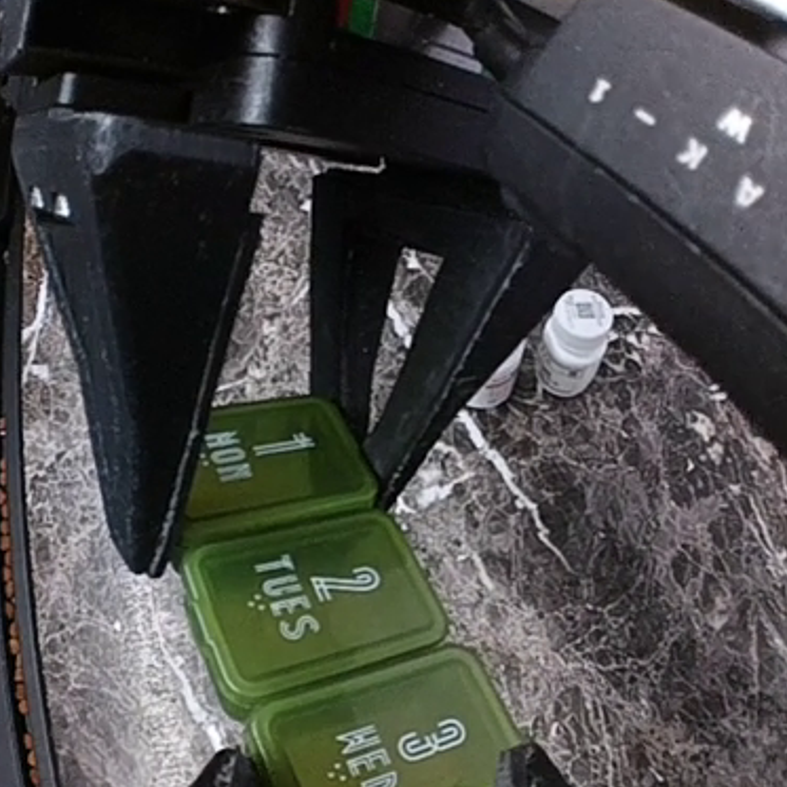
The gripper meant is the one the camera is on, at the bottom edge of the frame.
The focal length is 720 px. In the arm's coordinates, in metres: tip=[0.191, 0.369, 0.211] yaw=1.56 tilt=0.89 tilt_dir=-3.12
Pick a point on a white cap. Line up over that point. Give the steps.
White cap: pixel (585, 317)
Going straight down, the gripper lands at: (377, 780)
Gap right in the image ≈ 0.082 m
Gap up in the image ≈ 0.170 m
Image right, in the arm's axes = (cos(yaw), sin(yaw)) = (cos(1.56), sin(1.56)) = (0.011, 1.000)
Image up, in the arm's axes = (-sin(yaw), cos(yaw)) = (-1.000, 0.011)
Move = gap right × image right + gap up × image up = 0.082 × (0.011, 1.000) + 0.170 × (-1.000, 0.011) = (-0.169, 0.084) m
Target = tip + move = (0.191, 0.369) + (-0.169, 0.084) = (0.022, 0.453) m
Distance to move = √((-0.169)² + 0.084²) = 0.189 m
Lined up before moving (within 0.02 m)? 0.189 ≥ 0.02, so no
